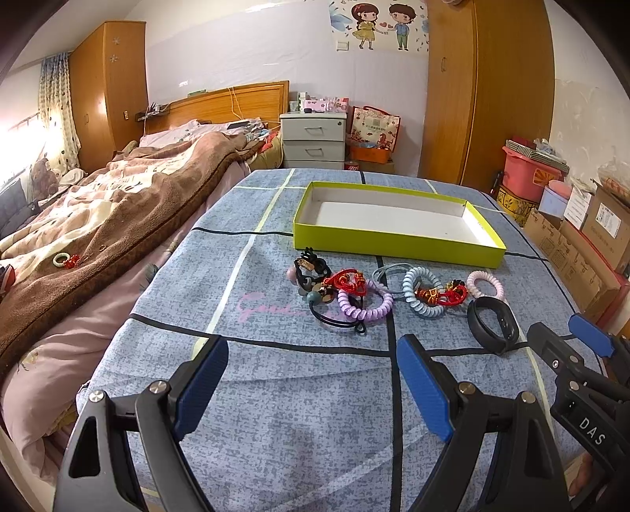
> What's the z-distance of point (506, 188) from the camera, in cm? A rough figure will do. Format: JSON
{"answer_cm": 86}
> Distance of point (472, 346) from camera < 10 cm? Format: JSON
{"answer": false}
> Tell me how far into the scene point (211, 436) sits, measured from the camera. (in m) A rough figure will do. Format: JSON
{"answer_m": 0.13}
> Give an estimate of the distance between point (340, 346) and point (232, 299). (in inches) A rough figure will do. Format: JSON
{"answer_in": 4}
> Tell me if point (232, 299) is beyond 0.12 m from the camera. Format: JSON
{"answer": true}
